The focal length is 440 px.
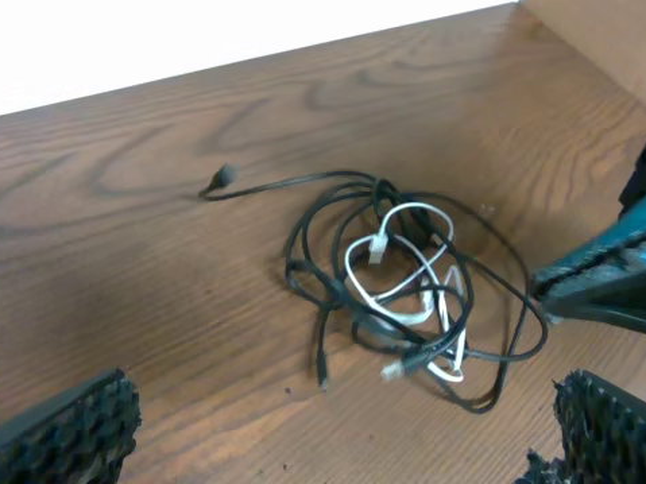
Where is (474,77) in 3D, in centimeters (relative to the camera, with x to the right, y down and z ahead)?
(21.8, -23.7, 61.6)

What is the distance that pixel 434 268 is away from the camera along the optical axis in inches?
16.09

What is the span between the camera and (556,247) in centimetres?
46.3

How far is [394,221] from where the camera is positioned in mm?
428

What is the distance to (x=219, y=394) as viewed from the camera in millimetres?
307

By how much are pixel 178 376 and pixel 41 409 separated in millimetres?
247

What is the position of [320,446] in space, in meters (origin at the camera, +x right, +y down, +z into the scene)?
(-0.001, 0.142, 0.302)

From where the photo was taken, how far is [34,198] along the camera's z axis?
0.358m

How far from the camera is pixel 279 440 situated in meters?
0.299

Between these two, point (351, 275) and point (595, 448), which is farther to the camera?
point (351, 275)

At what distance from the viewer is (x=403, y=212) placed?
0.437m

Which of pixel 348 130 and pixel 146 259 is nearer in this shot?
pixel 146 259

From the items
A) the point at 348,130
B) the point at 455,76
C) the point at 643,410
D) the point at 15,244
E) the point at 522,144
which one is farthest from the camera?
the point at 455,76

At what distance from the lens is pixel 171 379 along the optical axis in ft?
1.004

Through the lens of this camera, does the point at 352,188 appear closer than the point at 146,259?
No

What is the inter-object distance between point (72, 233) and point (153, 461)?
0.182m

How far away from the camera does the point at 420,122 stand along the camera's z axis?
0.528 m

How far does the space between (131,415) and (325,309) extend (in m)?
0.266

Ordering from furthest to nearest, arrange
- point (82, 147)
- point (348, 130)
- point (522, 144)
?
point (522, 144), point (348, 130), point (82, 147)

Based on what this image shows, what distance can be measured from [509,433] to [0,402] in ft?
1.156

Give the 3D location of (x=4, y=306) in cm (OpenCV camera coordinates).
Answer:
(-21.5, 4.4, 30.9)

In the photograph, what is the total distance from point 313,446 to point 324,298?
114mm

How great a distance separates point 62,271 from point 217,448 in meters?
0.171
